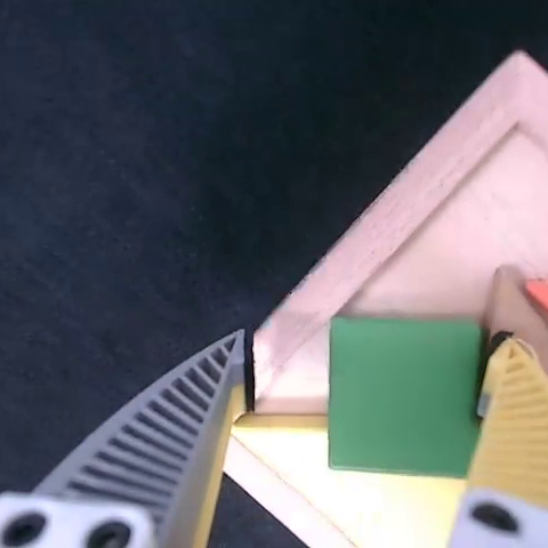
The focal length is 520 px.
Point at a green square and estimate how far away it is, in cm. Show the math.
Position in the image: (404, 393)
Edges: (403, 473), (407, 318)
Span in pixels = sqrt((407 - 403)^2 + (473 - 318)^2) = 155 px
True span ≈ 3.7 cm
Distance from the camera = focal length * true span / span in pixels = 520 * 3.7 / 155 = 12.4 cm
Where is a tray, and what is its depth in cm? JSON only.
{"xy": [417, 183], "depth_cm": 11.7}
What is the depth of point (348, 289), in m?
0.125
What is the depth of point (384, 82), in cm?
11.4
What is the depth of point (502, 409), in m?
0.098
